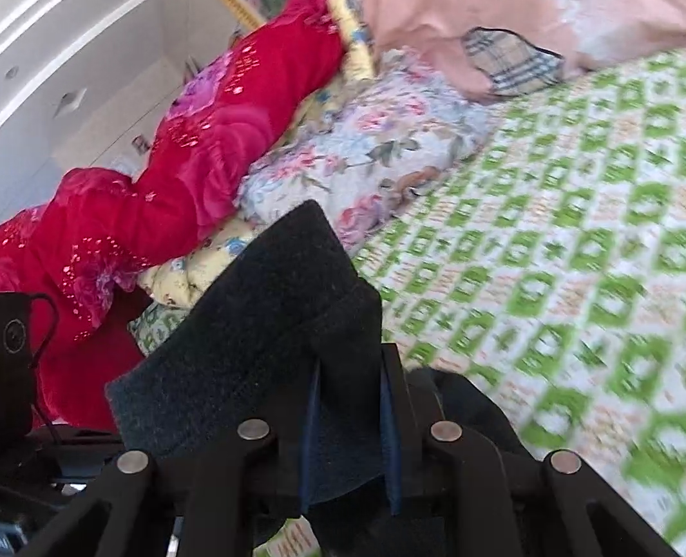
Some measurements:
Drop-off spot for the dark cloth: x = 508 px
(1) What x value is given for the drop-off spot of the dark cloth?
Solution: The drop-off spot is given as x = 508 px.
(2) From where this photo was taken, how far away is the red blanket at (196, 163), in inches? Leave out the unit.
Solution: 24.0
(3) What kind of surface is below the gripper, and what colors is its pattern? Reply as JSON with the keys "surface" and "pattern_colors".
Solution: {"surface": "bed", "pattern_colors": ["green", "white", "pink"]}
(4) How far back is the point at (370, 150) relative to the point at (279, 317), as seen by the camera, in inches? Leave out the unit.
Solution: 19.3
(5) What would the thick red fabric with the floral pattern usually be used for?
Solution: Keeping warm in bed
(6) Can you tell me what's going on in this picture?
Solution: A black gripper holds a piece of dark cloth above a bed with a patterned sheet, with colorful floral bedding heaped along the far side.
